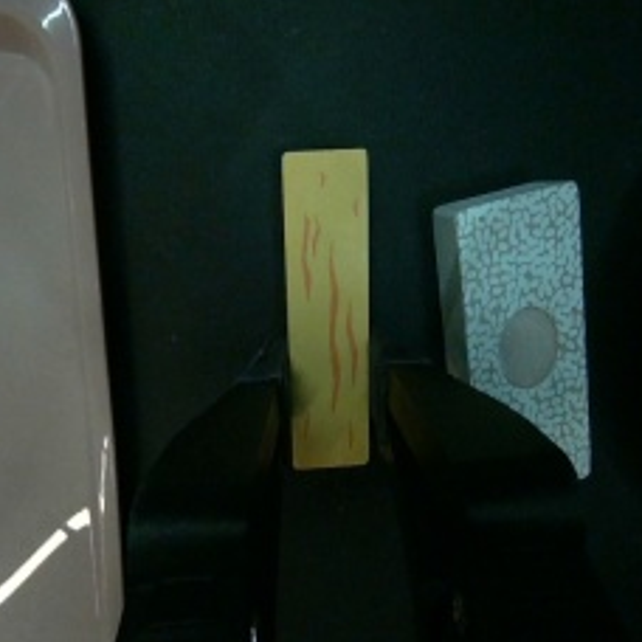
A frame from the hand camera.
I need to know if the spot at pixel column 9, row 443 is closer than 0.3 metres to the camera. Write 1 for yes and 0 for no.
1
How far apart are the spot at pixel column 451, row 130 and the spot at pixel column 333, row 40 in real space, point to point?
0.043 metres
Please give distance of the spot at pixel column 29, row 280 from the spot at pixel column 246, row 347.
0.071 metres
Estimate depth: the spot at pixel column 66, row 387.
0.141 metres
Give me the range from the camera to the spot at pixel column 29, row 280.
0.137 metres
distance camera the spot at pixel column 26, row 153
0.132 metres
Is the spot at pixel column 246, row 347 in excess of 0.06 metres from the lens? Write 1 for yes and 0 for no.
1
